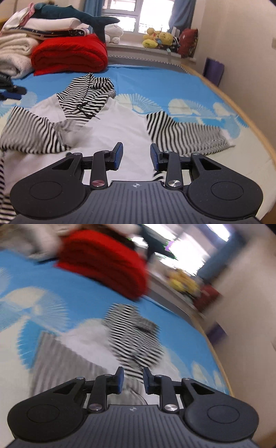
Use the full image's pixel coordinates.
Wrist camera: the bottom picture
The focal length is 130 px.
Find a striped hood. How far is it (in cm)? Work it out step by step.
Pixel: (134, 341)
Opposite edges: (104, 316), (156, 364)
Size in pixels = sqrt((156 - 104)^2 + (364 - 316)^2) = 71 px
Physical size: about 28.5 cm
Depth = focal length * physical size / size in pixels = 130 * 28.5 / 71 = 52.2 cm
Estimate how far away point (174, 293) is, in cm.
124.8
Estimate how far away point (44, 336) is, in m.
0.299
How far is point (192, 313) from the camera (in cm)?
142.2
